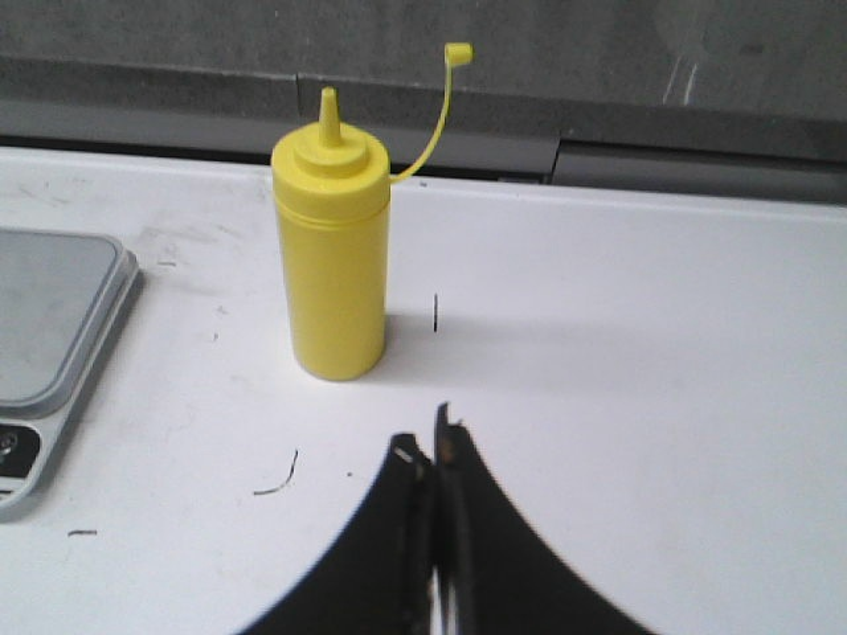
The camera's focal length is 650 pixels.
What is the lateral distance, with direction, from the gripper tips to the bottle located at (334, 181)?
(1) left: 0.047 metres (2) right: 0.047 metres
(1) left: 0.047 metres
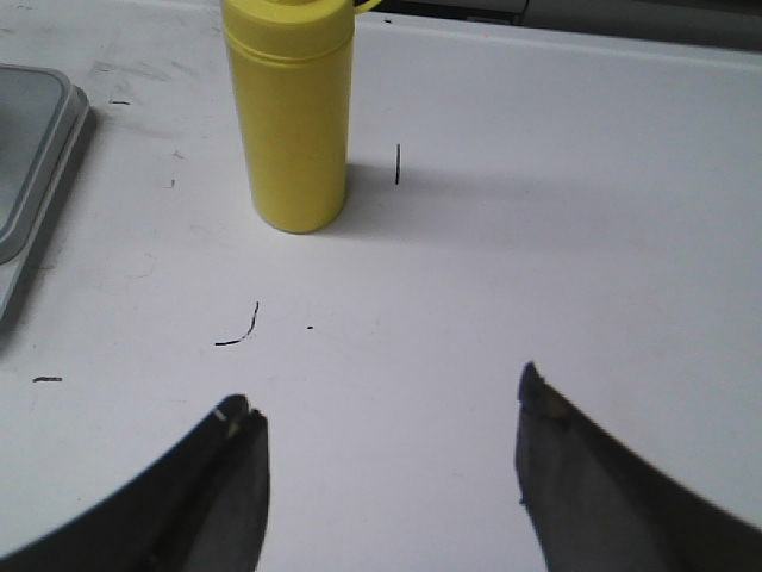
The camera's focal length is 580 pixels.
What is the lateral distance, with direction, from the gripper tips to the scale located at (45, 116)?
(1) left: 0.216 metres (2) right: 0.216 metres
(1) left: 0.216 metres
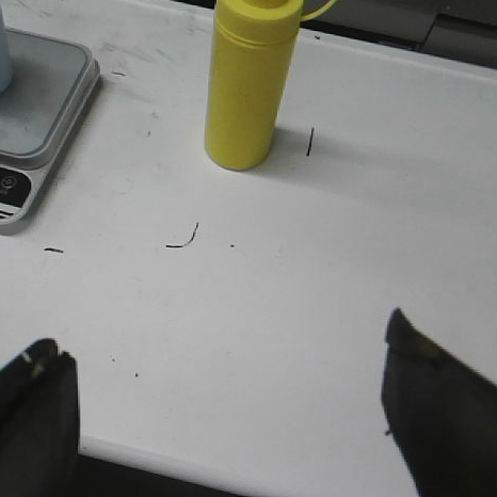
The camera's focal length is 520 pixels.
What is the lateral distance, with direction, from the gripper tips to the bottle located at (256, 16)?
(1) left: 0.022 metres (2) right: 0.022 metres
(2) right: 0.022 metres
